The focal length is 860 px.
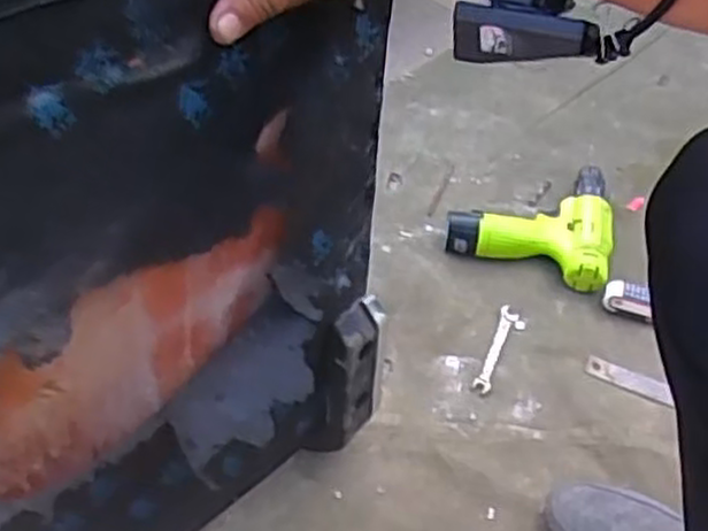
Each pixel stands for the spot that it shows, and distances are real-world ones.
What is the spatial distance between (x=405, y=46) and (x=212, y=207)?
2.448ft

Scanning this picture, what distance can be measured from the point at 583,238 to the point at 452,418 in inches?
9.75

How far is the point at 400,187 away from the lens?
1.03 meters

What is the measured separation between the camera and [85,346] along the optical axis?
0.49m

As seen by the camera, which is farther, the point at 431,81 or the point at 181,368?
the point at 431,81

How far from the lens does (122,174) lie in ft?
1.44

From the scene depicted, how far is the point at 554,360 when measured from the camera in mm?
882

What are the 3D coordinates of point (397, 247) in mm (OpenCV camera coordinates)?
(49, -20, 965)

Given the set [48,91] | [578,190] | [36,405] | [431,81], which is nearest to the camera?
[48,91]

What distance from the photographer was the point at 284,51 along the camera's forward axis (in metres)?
0.48

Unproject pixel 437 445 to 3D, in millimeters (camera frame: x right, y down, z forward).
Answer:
(79, 171, 813)

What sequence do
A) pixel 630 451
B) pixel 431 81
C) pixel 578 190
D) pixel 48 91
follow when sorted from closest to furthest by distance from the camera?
1. pixel 48 91
2. pixel 630 451
3. pixel 578 190
4. pixel 431 81

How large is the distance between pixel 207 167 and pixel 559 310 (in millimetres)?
546

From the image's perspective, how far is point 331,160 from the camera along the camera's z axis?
0.56 m

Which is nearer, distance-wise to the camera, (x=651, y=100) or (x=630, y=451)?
(x=630, y=451)

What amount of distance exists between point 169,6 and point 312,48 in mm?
104

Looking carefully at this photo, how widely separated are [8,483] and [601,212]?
67.0 cm

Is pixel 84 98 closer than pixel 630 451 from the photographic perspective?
Yes

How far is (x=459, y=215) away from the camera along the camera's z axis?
945 millimetres

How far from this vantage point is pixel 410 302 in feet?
3.06

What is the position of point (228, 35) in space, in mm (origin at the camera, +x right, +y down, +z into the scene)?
(-63, -115, 434)

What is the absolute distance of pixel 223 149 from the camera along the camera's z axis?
0.48 metres

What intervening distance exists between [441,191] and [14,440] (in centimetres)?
62.5
